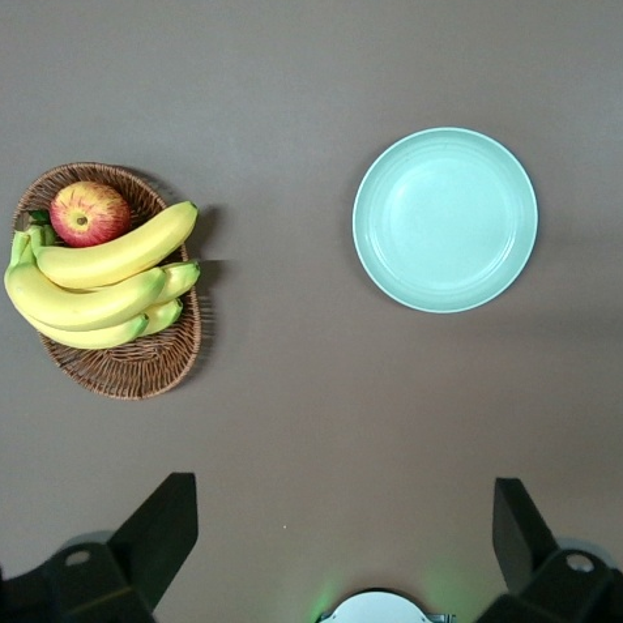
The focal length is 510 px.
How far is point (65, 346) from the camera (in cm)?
60.7
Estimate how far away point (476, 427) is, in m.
0.633
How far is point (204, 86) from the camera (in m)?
0.547
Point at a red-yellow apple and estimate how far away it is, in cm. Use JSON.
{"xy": [88, 212], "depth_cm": 51.8}
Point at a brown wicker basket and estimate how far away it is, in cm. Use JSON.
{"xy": [140, 368], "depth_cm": 62.5}
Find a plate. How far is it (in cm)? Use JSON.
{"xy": [444, 208], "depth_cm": 56.3}
